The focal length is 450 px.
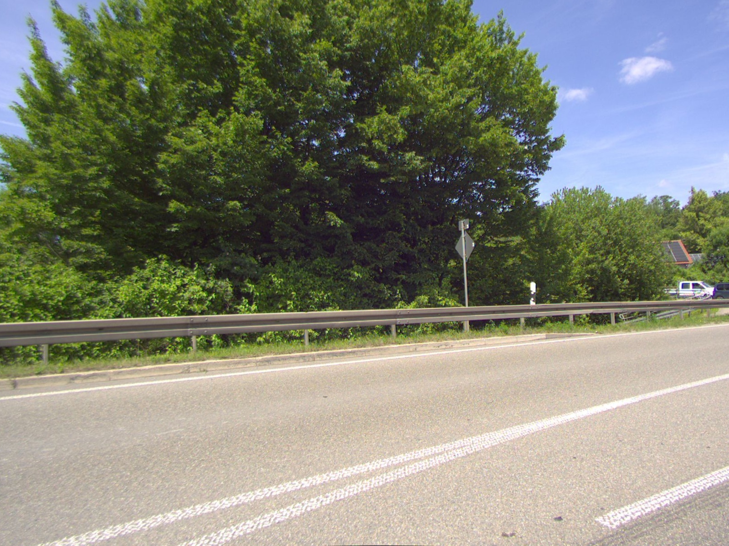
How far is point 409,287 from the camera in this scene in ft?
42.3

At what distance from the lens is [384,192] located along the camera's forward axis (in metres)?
13.4

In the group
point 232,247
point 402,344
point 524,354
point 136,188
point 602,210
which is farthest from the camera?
point 602,210

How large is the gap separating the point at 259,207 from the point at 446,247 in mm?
6243

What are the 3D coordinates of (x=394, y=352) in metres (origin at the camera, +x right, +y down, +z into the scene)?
(0.58, 1.44, 8.44)

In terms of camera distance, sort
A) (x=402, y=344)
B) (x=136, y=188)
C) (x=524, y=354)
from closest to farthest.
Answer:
(x=524, y=354)
(x=402, y=344)
(x=136, y=188)

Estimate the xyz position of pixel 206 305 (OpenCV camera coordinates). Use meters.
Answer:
(-3.49, 0.70, 10.11)

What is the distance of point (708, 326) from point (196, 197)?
14.4 m

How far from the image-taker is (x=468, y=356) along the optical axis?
26.2 ft

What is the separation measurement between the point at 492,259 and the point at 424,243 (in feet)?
9.36

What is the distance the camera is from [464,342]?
946 cm

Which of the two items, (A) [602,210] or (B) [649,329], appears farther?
(A) [602,210]

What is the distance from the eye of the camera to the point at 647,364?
289 inches

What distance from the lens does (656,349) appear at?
28.5 feet

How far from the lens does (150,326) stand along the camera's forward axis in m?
7.01

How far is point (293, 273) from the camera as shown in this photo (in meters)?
10.9

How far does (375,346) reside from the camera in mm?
8415

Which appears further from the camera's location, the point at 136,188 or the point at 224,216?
the point at 136,188

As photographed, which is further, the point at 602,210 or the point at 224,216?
the point at 602,210

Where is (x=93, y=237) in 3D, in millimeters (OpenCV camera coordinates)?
(-5924, -737, 10109)

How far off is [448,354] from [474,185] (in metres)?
6.72

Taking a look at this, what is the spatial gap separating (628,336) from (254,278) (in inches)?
365

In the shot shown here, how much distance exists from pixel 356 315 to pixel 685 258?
77.1 m
